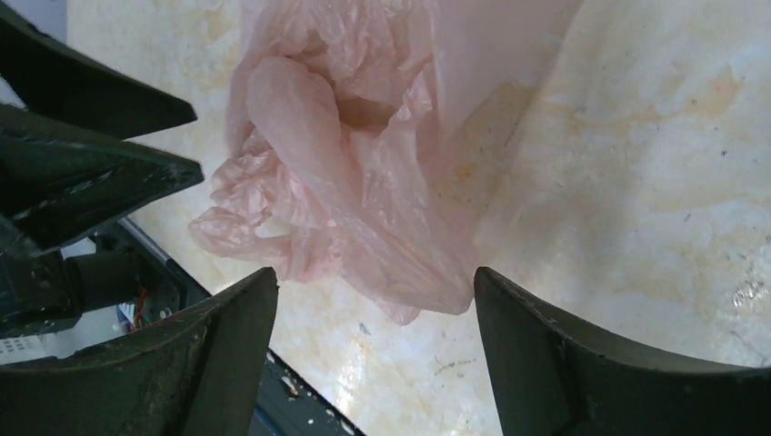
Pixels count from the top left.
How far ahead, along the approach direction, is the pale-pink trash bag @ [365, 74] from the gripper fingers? Approximately 4.9 in.
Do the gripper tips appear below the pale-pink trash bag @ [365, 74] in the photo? Yes.
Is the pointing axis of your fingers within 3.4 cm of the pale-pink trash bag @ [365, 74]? yes
